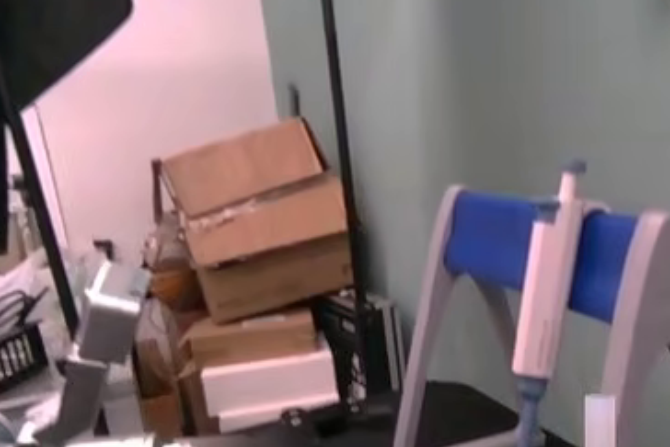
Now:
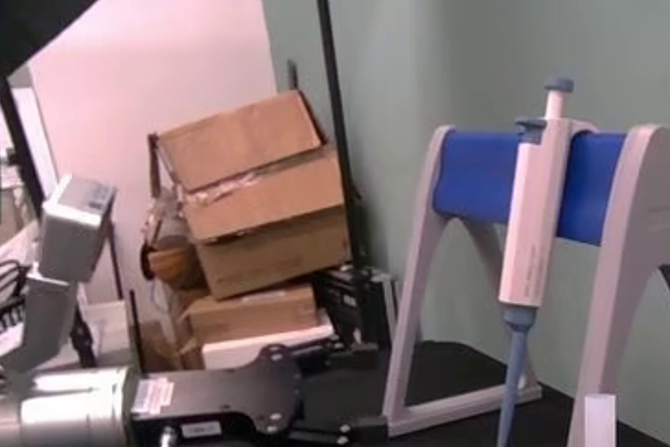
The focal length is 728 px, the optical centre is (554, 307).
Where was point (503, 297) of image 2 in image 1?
[516, 368]
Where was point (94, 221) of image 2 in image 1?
[134, 308]
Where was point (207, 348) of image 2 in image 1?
[206, 372]
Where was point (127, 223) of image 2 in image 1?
[126, 243]
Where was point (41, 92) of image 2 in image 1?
[43, 110]
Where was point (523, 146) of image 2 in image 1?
[537, 225]
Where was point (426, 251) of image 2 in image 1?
[436, 307]
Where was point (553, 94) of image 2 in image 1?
[567, 175]
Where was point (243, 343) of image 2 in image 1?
[243, 367]
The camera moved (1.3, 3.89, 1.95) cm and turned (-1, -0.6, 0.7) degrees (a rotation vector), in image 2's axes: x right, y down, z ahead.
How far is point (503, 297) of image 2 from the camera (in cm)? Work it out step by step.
In image 1: (516, 368)
Lens distortion: small
Corrected for the turn = (516, 368) rotated by (1, 0.6, -0.7) degrees = (524, 356)
Disparity in y = 356 - 297 = 59 px
Pixels from centre = 356 - 307 = 49 px
Depth = (focal length · move down - pixels from centre · move ahead) / disparity = (728 · 3.89 - 49 · 1.95) / 59 = (2831.92 - 95.55) / 59 = 2736.37 / 59 = 46.4 cm
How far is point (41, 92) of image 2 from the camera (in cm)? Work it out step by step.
In image 1: (43, 110)
Lens distortion: too large to triangulate
Depth by eye ≈ 221.4 cm
